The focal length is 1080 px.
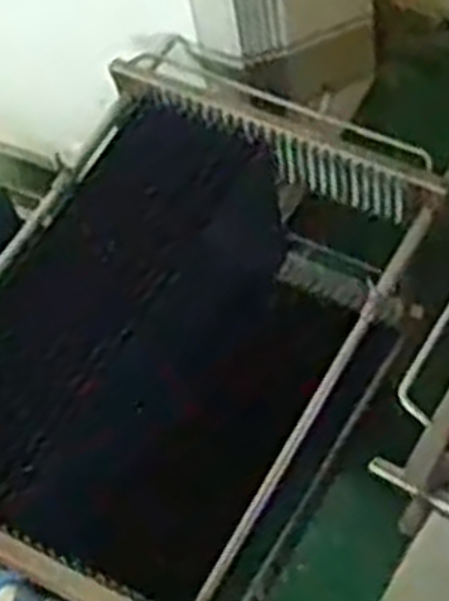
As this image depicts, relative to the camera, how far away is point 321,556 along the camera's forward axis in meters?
1.344

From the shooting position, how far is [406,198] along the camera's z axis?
116.4 cm

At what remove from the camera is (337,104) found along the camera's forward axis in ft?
5.498

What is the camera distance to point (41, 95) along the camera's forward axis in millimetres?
1702

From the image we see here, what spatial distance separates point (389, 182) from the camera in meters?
1.165

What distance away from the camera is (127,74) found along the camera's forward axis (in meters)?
1.283

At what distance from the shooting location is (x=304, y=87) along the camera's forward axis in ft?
5.422

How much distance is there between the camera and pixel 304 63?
164.2 centimetres
